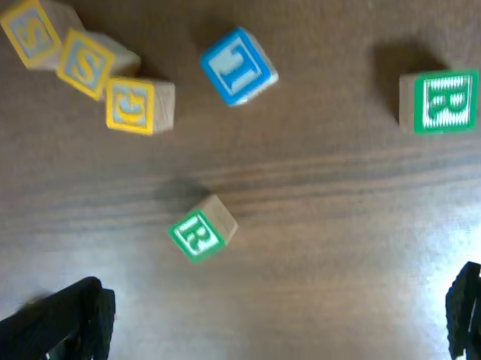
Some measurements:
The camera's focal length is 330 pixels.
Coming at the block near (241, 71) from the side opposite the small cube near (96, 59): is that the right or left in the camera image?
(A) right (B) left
(A) right
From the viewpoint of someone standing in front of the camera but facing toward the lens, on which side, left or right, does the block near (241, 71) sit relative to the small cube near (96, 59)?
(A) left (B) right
(A) left
